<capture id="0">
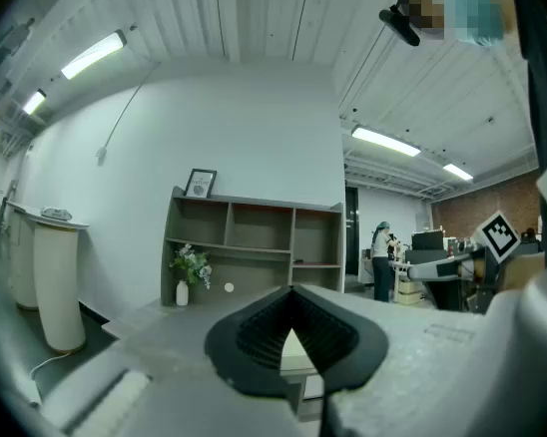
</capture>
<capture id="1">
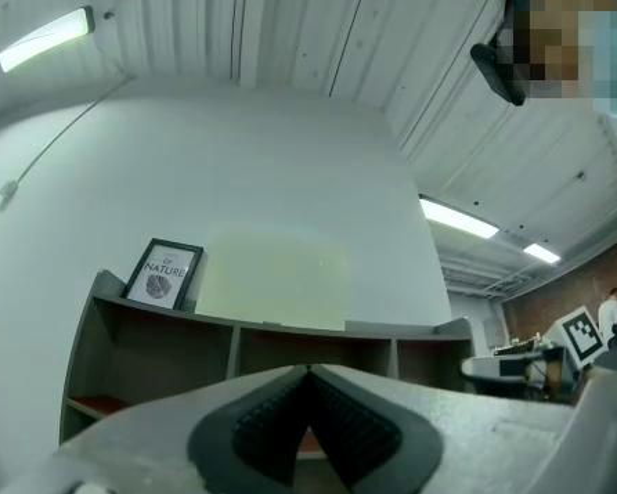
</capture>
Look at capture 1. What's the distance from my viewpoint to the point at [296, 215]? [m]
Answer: 0.678 m
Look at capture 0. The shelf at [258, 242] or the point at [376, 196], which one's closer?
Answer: The shelf at [258, 242]
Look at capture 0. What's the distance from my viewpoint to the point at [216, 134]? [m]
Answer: 0.896 m
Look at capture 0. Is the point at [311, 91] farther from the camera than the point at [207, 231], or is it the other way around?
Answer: The point at [311, 91]
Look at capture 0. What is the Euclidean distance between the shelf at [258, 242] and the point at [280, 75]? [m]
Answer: 1.449 m
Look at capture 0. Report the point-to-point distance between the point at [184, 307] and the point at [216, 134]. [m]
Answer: 1.036 m
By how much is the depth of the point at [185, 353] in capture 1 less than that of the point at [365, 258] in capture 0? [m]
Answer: 2.952 m
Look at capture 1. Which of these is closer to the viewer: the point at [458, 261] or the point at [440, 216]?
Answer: The point at [440, 216]
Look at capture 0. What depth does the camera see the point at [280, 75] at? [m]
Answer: 1.029 m
